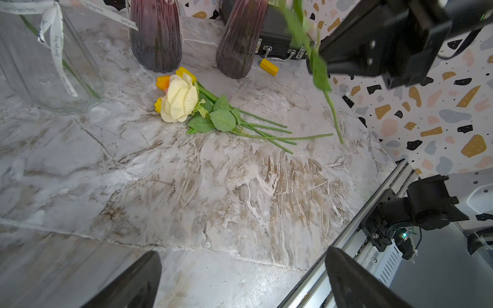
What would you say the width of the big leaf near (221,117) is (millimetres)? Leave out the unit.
44

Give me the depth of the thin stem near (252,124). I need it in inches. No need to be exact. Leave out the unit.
17

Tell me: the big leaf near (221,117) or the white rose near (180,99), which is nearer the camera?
white rose

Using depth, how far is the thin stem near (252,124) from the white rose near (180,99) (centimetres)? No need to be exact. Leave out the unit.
19

